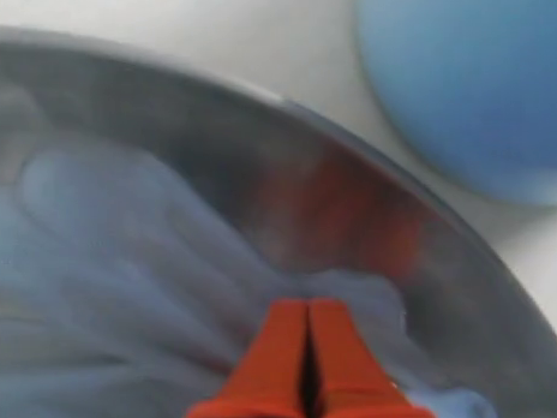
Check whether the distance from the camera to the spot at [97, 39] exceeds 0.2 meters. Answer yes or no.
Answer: No
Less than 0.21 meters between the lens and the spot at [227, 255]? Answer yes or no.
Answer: Yes
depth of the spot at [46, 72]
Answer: 0.114 meters
